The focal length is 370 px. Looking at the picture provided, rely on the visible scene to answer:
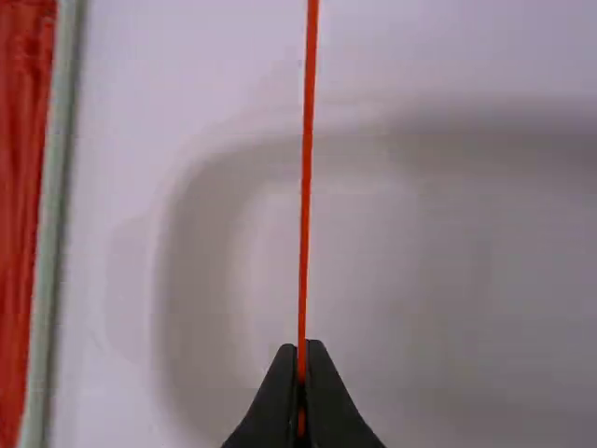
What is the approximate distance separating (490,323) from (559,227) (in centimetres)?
4.3

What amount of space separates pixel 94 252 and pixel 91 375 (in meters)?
0.073

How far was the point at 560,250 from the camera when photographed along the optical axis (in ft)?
0.426

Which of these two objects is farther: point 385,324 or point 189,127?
point 189,127

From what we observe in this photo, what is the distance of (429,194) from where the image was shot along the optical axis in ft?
0.479

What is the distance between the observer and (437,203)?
14.5 cm

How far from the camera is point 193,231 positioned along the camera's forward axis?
189 mm

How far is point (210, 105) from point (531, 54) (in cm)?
14.2

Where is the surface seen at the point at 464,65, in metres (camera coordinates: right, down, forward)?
(0.065, -0.065, 0.144)

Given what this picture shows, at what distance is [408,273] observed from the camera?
0.149m

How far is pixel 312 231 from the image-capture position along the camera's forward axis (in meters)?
0.164

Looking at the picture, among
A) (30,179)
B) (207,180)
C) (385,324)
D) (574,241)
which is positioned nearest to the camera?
(574,241)

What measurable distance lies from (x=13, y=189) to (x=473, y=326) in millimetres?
269

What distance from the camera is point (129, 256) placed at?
20.5 cm

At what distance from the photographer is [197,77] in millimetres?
189

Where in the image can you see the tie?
(306,167)

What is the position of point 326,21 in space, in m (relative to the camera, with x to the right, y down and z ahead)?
(0.012, -0.093, 0.165)

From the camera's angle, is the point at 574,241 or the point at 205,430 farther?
the point at 205,430
